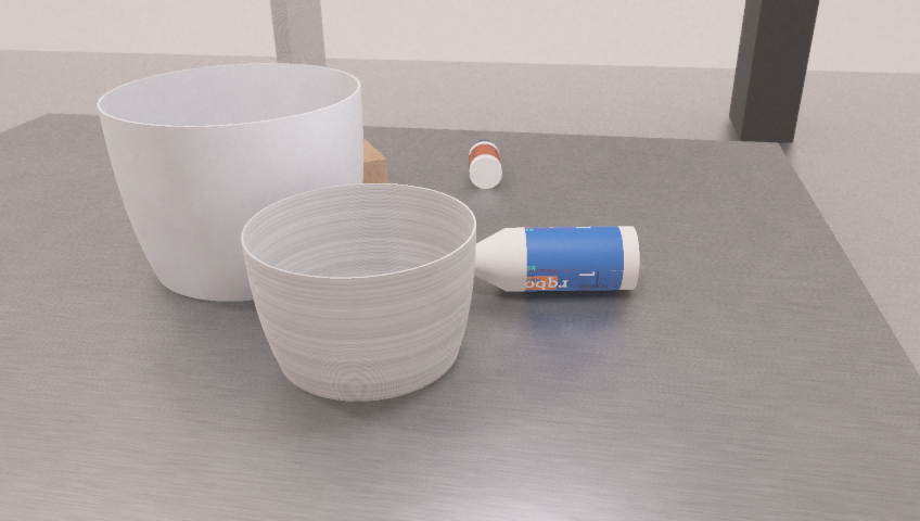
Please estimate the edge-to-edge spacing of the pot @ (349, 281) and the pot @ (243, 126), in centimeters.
2.1

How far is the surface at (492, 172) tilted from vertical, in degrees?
0

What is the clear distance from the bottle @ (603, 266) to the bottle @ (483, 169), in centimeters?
24.6

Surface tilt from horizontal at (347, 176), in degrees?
86

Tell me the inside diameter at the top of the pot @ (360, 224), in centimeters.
18.7

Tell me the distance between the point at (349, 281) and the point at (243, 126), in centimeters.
21.0

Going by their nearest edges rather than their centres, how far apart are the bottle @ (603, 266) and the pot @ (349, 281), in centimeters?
2.9

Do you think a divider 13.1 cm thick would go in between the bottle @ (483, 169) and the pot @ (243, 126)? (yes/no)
yes

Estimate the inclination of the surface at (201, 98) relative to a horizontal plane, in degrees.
89

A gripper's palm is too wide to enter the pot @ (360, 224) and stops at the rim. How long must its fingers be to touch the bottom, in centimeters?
11.4

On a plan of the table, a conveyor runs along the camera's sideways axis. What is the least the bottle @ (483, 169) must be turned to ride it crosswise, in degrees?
0

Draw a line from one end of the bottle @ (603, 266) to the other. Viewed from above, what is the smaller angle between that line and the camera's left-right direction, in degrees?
0

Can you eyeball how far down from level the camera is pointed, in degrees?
26

